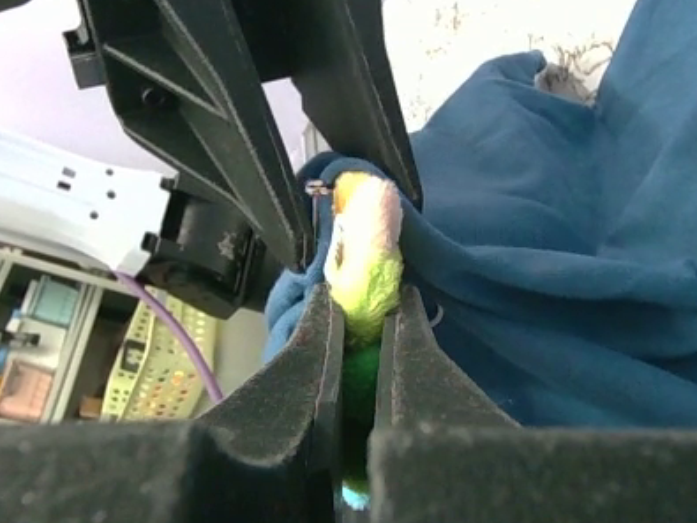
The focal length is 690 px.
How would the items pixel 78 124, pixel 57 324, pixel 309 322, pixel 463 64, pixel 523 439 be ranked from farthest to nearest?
pixel 57 324, pixel 78 124, pixel 463 64, pixel 309 322, pixel 523 439

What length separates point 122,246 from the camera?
1.573 feet

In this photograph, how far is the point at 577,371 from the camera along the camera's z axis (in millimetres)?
187

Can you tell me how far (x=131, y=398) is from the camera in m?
0.859

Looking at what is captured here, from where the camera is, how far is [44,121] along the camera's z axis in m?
0.771

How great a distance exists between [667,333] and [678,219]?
36mm

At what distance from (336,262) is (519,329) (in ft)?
0.244

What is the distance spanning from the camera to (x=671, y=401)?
184 millimetres

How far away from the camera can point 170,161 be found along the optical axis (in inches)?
7.16

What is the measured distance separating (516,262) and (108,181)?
14.60 inches

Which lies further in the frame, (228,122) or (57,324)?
(57,324)

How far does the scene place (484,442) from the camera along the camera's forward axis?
0.033m

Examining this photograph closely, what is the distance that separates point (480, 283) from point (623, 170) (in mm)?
127

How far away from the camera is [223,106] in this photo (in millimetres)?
154

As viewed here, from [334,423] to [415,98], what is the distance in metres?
0.461

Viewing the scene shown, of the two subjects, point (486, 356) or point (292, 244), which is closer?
point (292, 244)

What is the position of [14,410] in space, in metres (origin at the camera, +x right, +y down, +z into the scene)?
(-1.078, 0.480, 2.361)

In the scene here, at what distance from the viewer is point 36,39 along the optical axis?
2.319ft

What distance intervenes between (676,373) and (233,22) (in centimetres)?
15.7

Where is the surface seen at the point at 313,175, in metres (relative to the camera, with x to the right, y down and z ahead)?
(-0.009, -0.022, 0.174)

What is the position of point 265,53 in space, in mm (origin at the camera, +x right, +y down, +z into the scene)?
(-24, -60, 199)

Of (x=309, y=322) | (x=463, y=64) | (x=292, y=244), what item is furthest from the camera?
(x=463, y=64)

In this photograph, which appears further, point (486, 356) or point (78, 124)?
point (78, 124)
